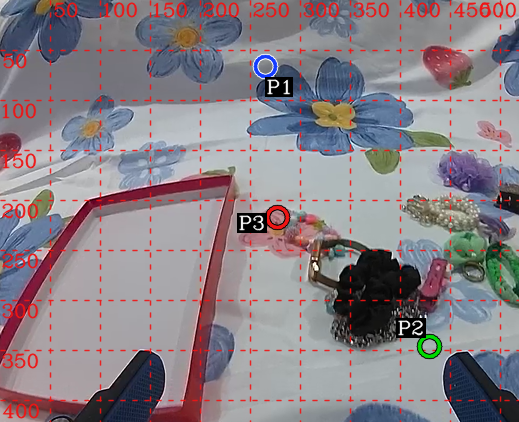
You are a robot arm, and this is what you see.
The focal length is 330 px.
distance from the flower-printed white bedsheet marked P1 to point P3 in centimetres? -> roughly 33.6 cm
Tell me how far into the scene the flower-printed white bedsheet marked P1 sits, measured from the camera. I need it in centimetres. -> roughly 56.1 cm
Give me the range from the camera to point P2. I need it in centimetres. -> roughly 19.8 cm
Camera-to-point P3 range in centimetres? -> roughly 35.8 cm
